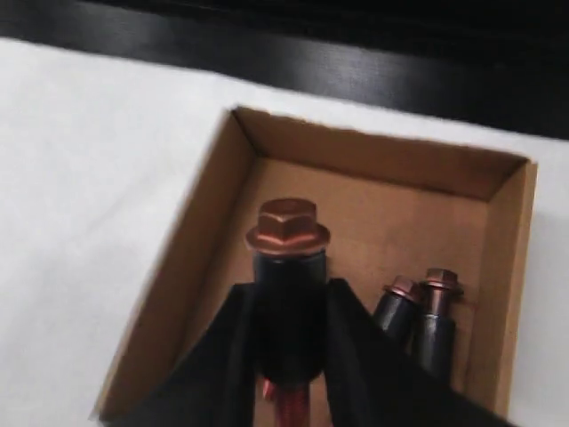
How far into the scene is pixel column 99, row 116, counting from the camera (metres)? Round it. 0.28 metres
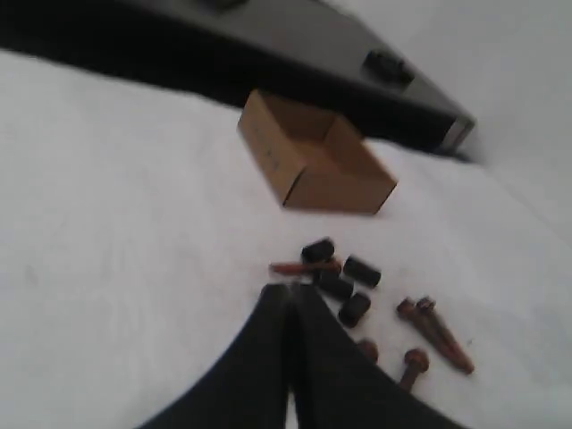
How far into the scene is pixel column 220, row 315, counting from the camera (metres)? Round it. 0.31 metres
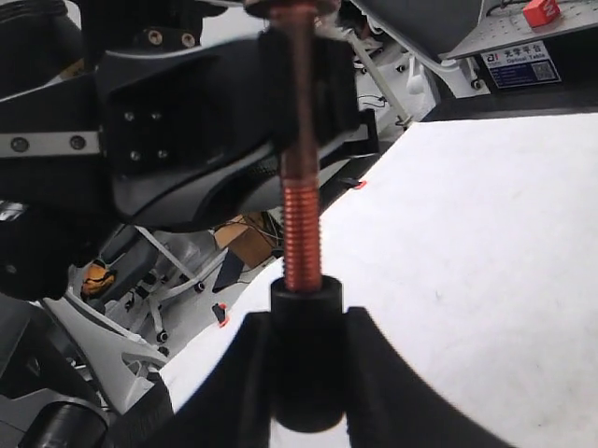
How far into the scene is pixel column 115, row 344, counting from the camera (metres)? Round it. 1.08 metres
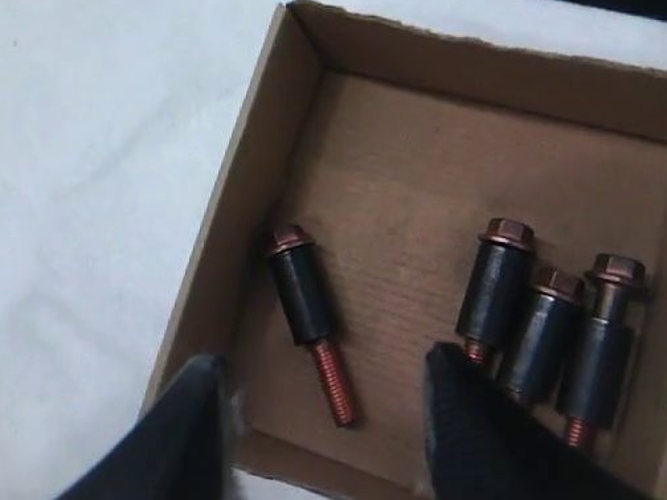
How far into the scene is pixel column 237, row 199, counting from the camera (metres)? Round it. 0.23 metres
